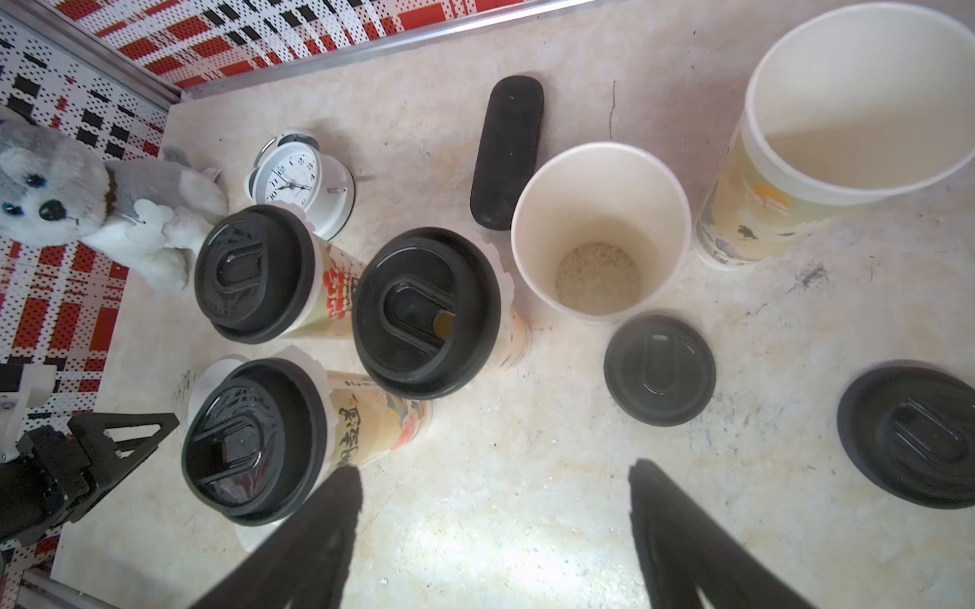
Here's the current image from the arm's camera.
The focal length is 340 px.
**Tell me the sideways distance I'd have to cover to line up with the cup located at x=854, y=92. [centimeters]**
Right: 18.7 centimeters.

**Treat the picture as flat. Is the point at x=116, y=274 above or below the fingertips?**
Above.

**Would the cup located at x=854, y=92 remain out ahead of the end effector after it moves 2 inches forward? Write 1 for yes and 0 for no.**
1

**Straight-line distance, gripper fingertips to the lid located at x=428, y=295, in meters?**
0.105 meters.

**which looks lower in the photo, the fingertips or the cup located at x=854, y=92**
The fingertips.

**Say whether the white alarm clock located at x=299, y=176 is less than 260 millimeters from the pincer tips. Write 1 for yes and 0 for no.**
0

